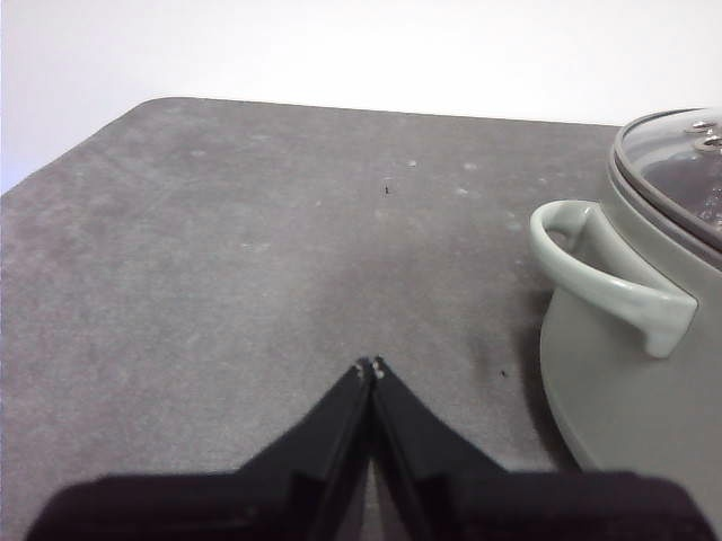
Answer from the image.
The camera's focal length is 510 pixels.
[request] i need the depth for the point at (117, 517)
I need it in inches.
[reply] Depth: 2.0 in.
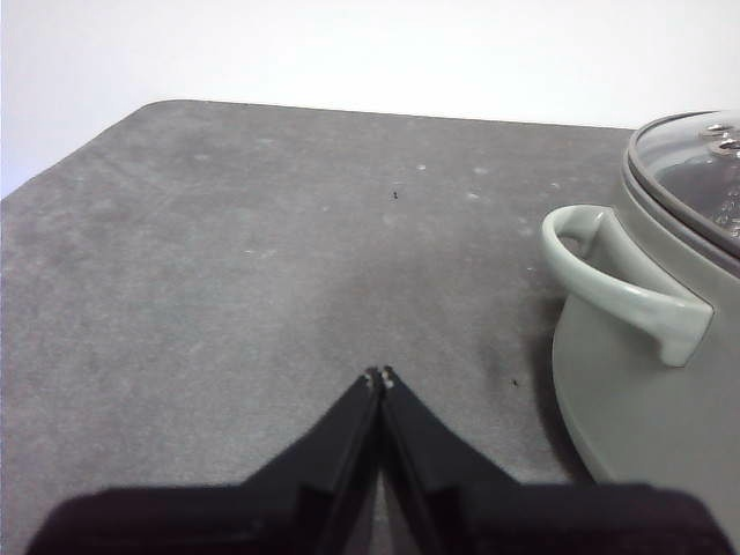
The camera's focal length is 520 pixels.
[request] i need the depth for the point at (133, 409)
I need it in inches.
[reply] Depth: 10.5 in.
